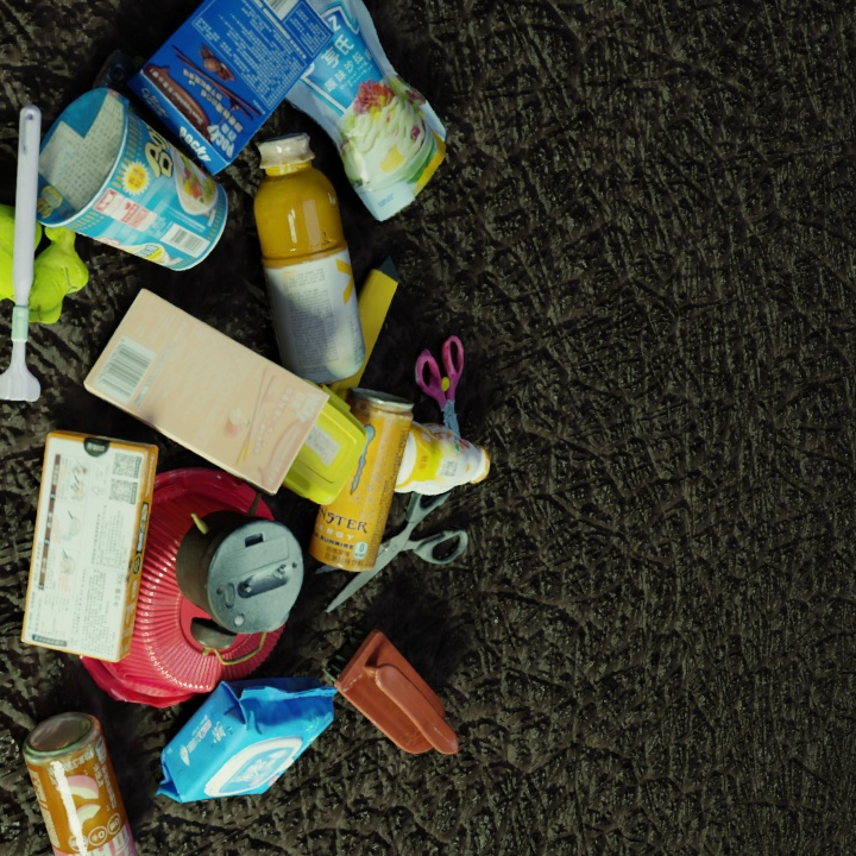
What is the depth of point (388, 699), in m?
0.947
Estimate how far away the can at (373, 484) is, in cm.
90.7
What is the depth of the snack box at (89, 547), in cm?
76.7
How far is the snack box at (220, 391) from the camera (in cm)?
78.3
